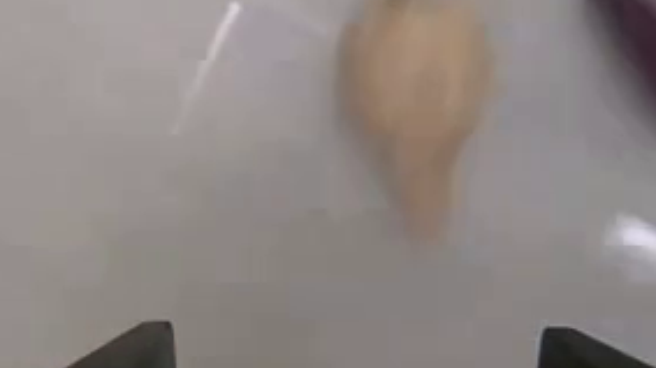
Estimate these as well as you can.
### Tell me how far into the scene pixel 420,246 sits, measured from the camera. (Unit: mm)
Roughly 228 mm.

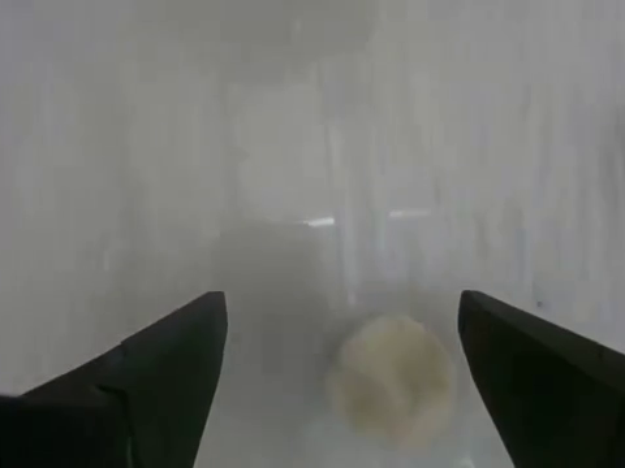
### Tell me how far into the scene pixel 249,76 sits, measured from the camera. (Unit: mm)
Roughly 125 mm.

